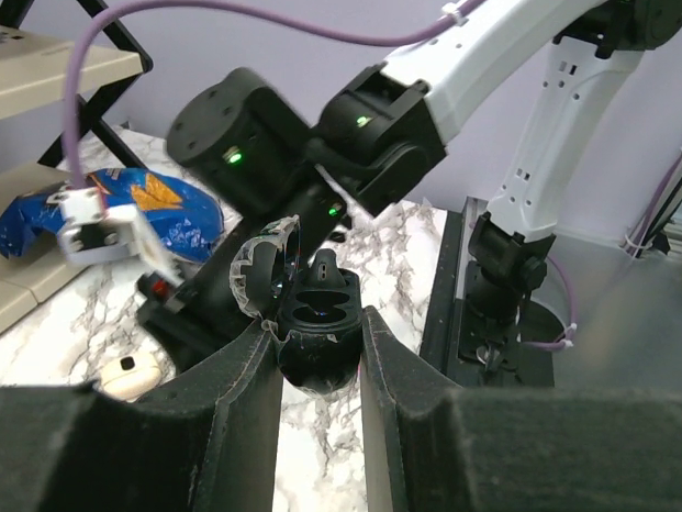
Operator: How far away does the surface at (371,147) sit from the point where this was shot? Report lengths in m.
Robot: Approximately 0.266 metres.
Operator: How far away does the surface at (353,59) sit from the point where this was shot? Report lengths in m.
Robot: Approximately 0.734 metres.
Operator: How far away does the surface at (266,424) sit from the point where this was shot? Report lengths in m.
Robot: Approximately 0.106 metres.
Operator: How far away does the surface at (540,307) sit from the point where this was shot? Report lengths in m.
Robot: Approximately 0.610 metres.
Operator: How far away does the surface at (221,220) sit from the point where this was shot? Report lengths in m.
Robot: Approximately 0.636 metres.
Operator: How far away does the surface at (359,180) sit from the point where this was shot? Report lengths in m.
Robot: Approximately 0.270 metres.
